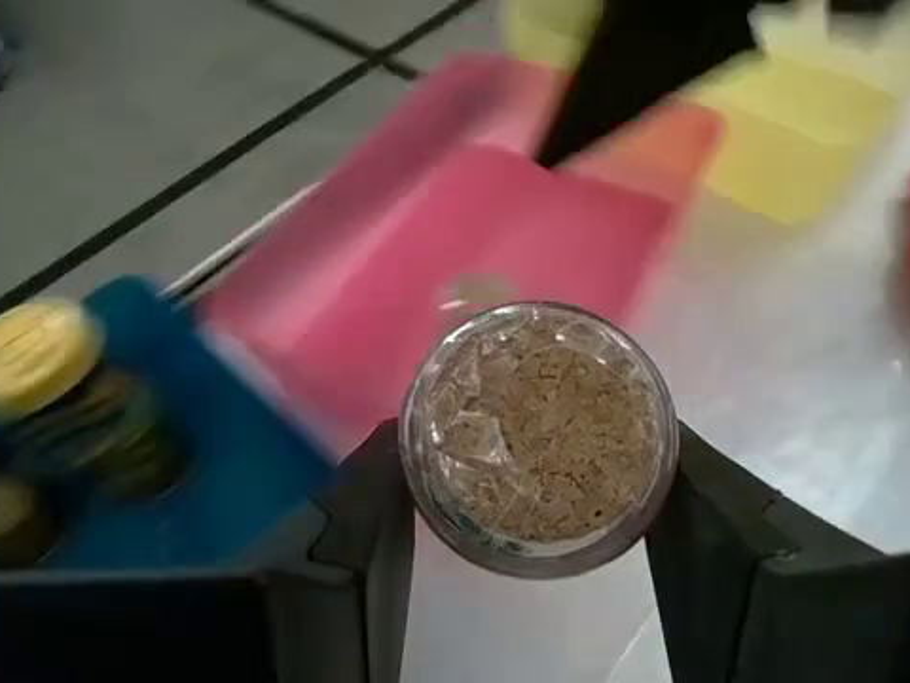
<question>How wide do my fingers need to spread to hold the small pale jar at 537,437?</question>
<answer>The width of the small pale jar at 537,437 is 0.038 m.</answer>
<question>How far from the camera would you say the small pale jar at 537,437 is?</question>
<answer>From where the picture was taken, the small pale jar at 537,437 is about 0.083 m away.</answer>
